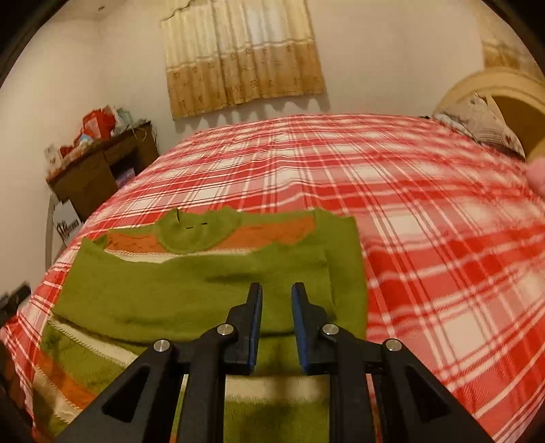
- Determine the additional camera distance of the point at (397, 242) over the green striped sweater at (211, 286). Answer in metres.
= 0.03
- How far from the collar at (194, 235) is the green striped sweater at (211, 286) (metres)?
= 0.11
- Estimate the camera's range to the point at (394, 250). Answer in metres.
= 0.21
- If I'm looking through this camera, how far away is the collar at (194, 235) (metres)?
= 0.27
